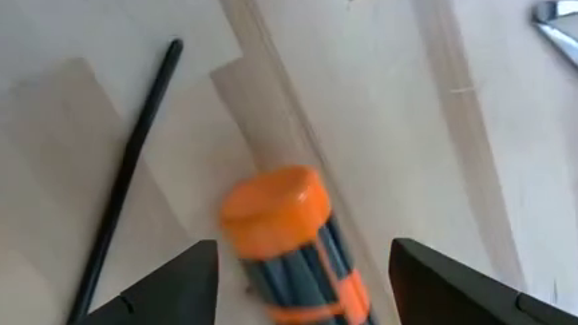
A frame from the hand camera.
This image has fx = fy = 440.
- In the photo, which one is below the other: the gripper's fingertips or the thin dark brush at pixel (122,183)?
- The gripper's fingertips appear below the thin dark brush at pixel (122,183) in the photo.
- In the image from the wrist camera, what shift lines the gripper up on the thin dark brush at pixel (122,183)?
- 5.7 centimetres left and 1.0 centimetres up, roughly.
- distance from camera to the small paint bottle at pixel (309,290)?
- Roughly 13.5 centimetres from the viewpoint.
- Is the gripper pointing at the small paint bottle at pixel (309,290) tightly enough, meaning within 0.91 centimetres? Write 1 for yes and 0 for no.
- 0
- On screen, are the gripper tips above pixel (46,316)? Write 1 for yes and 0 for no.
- 1.
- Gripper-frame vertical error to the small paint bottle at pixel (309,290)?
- Shift 2.1 centimetres down.
